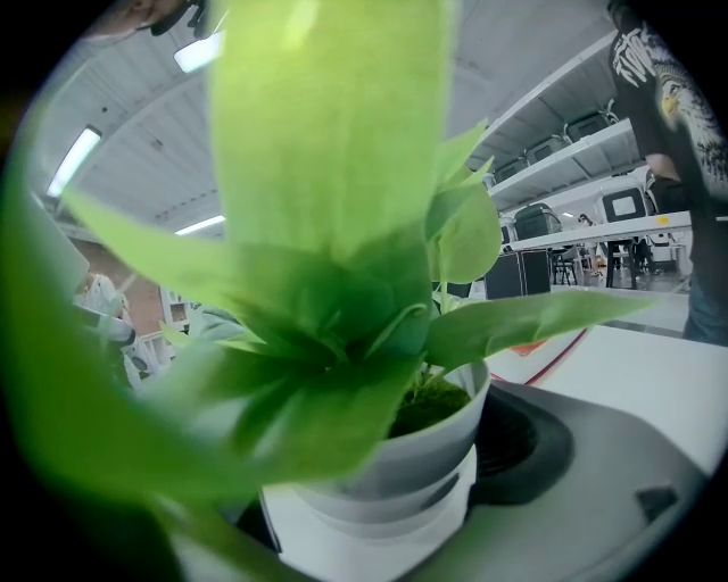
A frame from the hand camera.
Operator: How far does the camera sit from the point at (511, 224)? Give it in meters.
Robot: 1.100 m.
